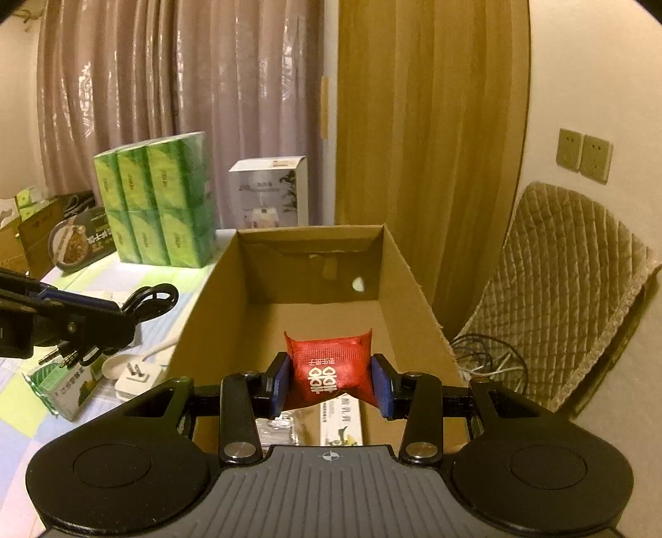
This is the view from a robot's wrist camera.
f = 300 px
The range from the camera to pixel (289, 121) is 1282 mm.
Of pixel (513, 146) and the red packet @ (330, 366), the one nearer the lens is the red packet @ (330, 366).
Taking pixel (473, 135) as the reference, pixel (108, 147) is farther away by 632 mm.
Pixel (170, 347) lies at a distance from the red packet @ (330, 366) of about 352 mm.
From the viewpoint of this photo, pixel (223, 104) is 1249 mm away.
The estimated depth of pixel (170, 347) from the camera is 396 mm.
The z-distance from the camera to pixel (357, 209) is 729 mm.
